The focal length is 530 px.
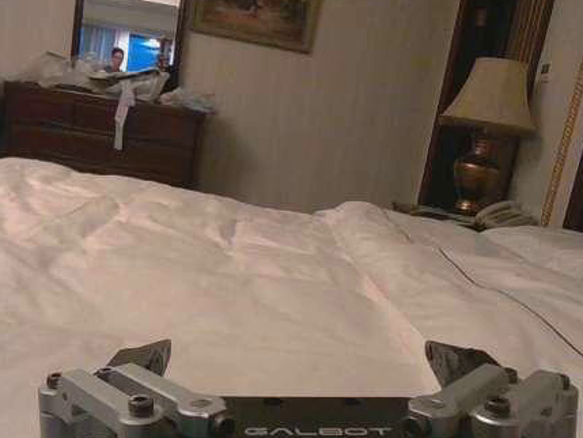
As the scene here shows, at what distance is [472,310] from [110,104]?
2841 mm

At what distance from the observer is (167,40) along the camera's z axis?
3552 mm

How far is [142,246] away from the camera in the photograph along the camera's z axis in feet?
3.252

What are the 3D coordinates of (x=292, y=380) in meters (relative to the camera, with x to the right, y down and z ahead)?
(0.001, 0.176, 0.577)

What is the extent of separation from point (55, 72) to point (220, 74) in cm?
107.6

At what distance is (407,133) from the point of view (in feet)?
12.780

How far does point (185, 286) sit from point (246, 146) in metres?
3.036

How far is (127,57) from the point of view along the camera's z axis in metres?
3.536

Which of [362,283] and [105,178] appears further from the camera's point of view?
[105,178]

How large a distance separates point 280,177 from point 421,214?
63.37 inches

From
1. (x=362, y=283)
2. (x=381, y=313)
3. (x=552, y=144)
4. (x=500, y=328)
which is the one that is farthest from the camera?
(x=552, y=144)

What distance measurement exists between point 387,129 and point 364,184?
42.4cm

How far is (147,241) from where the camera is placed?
3.409ft

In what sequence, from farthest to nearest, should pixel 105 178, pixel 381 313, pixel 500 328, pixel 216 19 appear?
pixel 216 19, pixel 105 178, pixel 381 313, pixel 500 328

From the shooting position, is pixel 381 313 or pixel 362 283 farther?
pixel 362 283

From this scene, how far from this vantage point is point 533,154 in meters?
2.556

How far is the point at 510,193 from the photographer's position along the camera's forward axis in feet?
8.908

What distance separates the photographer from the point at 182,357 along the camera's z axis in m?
0.595

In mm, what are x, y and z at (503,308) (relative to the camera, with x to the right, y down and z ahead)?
(308, 130, 780)

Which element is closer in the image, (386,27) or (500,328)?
(500,328)

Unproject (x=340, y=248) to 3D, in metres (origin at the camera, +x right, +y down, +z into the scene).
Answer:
(0.121, 0.074, 1.333)

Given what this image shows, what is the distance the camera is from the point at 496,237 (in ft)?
5.917

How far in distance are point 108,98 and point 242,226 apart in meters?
2.105
